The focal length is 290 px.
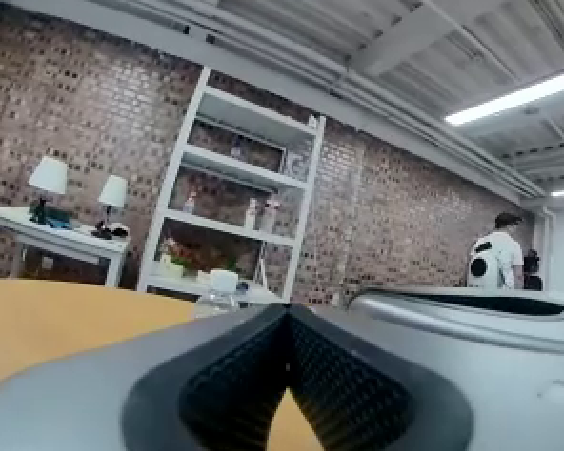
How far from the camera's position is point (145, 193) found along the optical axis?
86.04 inches

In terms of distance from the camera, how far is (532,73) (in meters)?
1.957

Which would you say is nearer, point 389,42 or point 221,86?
point 389,42

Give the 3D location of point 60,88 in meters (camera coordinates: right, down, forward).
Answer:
(-1.845, -1.042, 1.819)

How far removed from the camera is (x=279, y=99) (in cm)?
259.9

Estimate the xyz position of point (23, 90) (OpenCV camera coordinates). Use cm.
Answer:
(-213.7, -99.5, 169.0)

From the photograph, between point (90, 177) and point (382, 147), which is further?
point (382, 147)

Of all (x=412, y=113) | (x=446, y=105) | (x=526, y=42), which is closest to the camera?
(x=526, y=42)

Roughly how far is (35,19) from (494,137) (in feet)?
18.296

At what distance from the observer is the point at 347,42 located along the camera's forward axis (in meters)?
2.356

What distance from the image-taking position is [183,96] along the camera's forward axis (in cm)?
224.1

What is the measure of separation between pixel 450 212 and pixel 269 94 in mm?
2868

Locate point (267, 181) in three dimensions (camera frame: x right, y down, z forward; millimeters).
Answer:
(-109, -328, 2142)

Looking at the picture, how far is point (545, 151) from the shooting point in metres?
3.243

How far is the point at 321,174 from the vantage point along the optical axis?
9.120 ft

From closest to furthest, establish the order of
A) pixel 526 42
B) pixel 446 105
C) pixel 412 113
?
pixel 526 42, pixel 412 113, pixel 446 105

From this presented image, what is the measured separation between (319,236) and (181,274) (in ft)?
4.576

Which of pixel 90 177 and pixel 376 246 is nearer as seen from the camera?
pixel 90 177

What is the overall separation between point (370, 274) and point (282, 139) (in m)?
1.741

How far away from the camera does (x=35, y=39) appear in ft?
5.426

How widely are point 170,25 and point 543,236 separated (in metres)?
6.721

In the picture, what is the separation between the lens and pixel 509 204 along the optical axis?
4337mm

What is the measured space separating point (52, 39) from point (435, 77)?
372.8 cm
